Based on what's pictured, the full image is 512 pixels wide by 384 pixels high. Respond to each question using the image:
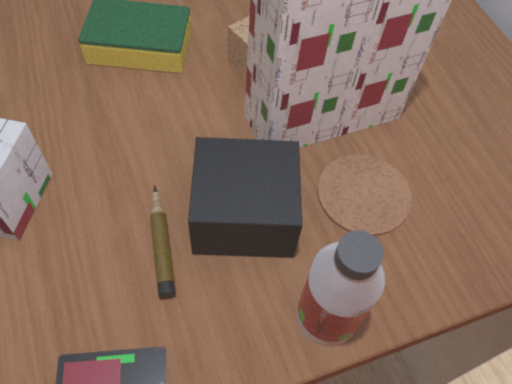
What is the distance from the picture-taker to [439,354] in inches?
42.22

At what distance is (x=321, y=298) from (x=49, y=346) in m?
0.228

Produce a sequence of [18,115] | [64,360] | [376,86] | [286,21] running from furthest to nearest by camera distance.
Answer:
[18,115] → [376,86] → [64,360] → [286,21]

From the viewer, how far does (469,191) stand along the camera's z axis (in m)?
0.518

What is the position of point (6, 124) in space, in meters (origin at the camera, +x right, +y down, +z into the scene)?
(-0.211, -0.057, 0.432)

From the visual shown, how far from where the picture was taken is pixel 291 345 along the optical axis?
0.427 meters

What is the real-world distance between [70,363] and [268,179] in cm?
21.9

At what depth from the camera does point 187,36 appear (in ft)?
1.937

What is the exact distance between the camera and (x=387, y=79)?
1.615 feet

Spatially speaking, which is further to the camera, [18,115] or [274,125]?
[18,115]

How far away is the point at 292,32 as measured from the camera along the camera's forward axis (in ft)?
1.285

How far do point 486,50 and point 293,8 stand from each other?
36.5cm

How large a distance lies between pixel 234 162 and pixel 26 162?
0.182 m

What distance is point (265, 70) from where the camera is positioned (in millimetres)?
445

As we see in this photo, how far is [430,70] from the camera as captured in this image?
1.989ft

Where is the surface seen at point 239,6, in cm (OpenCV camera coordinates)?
(-2.1, -23.5, 64.8)
